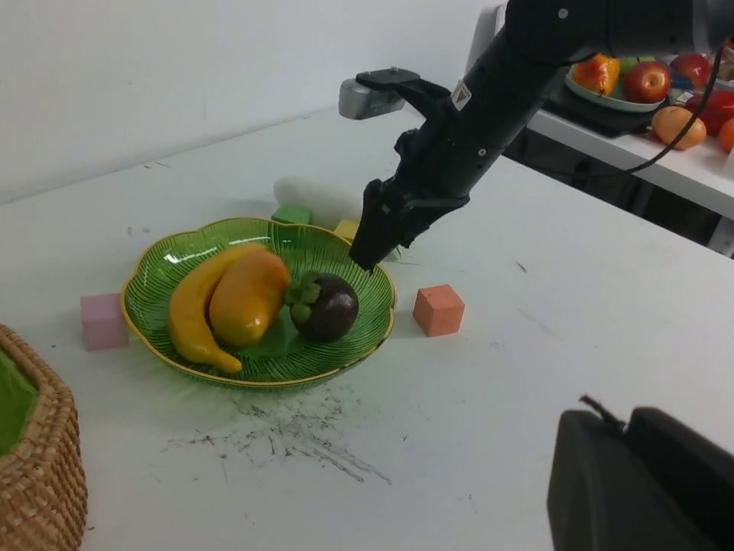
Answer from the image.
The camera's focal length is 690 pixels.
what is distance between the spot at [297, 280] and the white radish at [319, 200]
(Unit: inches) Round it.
~7in.
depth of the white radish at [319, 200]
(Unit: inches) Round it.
~30in.
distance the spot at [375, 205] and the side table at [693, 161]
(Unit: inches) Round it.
~30in.
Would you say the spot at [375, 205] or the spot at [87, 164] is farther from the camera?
The spot at [87, 164].
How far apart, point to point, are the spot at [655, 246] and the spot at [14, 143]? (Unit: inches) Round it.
~30in.
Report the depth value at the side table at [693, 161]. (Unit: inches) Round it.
~44in.
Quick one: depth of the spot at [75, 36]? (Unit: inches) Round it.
~29in.
